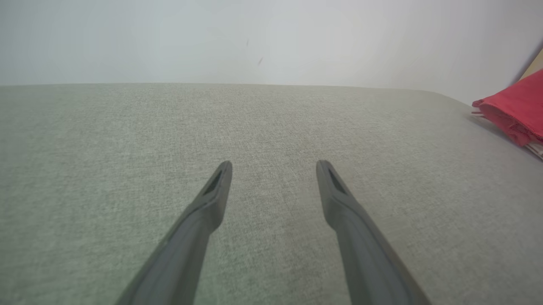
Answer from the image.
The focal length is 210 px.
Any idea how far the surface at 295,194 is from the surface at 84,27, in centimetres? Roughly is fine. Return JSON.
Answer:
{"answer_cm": 46}
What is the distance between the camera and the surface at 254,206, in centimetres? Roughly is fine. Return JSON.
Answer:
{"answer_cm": 13}
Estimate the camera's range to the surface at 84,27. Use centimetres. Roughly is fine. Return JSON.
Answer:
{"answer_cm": 33}
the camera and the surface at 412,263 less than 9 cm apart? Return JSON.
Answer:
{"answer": false}
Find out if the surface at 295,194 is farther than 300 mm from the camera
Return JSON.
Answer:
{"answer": false}
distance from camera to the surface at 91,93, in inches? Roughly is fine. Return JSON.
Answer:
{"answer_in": 8}
